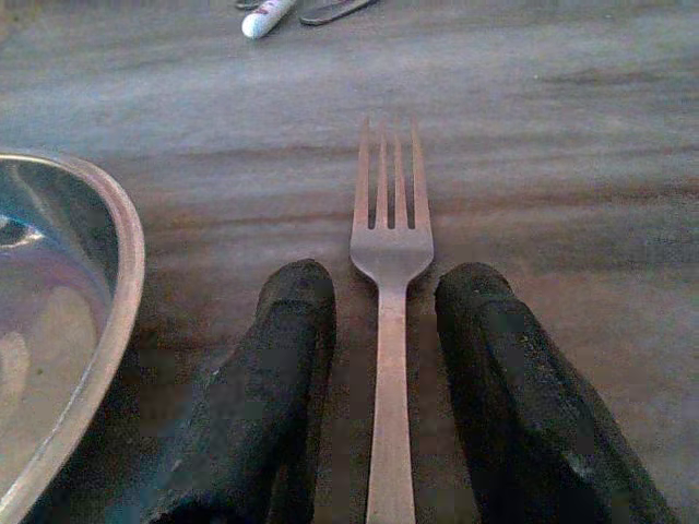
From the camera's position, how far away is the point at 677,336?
9.9 cm

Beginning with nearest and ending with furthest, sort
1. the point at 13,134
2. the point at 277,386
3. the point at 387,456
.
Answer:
the point at 277,386 < the point at 387,456 < the point at 13,134

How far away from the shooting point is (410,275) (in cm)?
11.3

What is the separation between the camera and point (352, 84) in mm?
195

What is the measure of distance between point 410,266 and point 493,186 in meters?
0.05

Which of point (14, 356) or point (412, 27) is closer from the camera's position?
point (14, 356)

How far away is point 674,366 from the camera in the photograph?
0.311ft

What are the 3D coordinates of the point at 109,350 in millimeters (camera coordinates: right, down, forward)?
(-39, 16, 71)

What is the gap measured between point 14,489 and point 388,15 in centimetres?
25.8

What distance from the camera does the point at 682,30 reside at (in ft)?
0.66

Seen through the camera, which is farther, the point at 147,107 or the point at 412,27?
the point at 412,27

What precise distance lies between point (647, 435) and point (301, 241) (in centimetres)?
9.3

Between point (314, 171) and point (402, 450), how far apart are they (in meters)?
0.10

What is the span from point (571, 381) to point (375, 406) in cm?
4.1

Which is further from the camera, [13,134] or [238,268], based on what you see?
[13,134]

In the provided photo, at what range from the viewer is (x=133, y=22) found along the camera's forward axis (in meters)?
0.28

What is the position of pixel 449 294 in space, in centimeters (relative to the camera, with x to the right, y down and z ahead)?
(2.2, 0.9, 9.9)

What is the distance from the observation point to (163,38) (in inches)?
10.00

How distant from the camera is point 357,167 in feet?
0.50

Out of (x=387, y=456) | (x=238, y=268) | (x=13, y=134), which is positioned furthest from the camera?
(x=13, y=134)

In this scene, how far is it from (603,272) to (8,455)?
14.2cm

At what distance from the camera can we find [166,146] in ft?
0.57

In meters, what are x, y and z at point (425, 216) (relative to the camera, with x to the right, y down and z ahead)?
(0.022, -0.011, 0.130)
